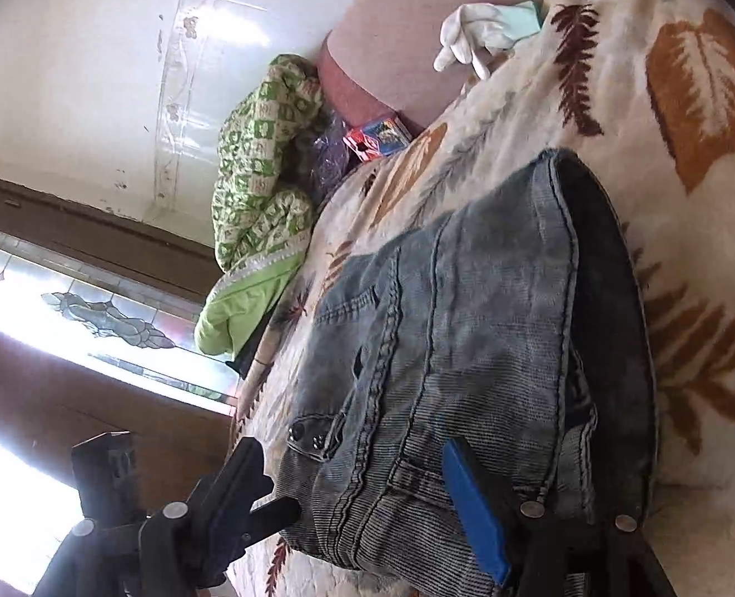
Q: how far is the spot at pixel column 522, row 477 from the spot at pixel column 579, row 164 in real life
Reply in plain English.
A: As the crow flies, the spot at pixel column 579, row 164 to the spot at pixel column 522, row 477 is 0.13 m.
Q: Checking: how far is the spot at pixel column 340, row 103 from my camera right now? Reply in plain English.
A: The spot at pixel column 340, row 103 is at a depth of 0.52 m.
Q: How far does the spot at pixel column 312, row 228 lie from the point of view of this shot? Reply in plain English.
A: The distance between the lens and the spot at pixel column 312, row 228 is 0.64 m.
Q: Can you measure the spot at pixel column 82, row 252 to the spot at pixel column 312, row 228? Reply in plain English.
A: The 3D distance between the spot at pixel column 82, row 252 and the spot at pixel column 312, row 228 comes to 1.04 m.
